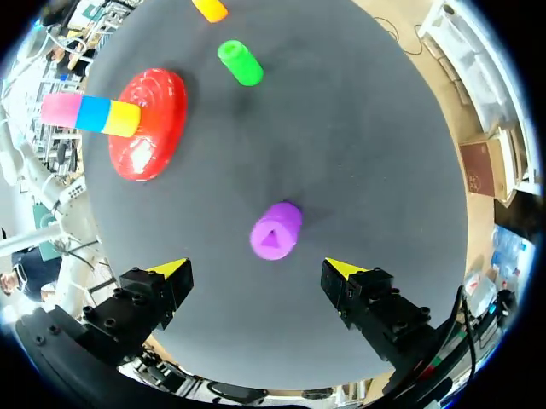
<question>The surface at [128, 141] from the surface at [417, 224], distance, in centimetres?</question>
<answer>36.9 centimetres.</answer>
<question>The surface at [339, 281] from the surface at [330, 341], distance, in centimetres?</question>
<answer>19.5 centimetres.</answer>
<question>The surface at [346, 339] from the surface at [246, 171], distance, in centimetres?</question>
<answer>25.9 centimetres.</answer>
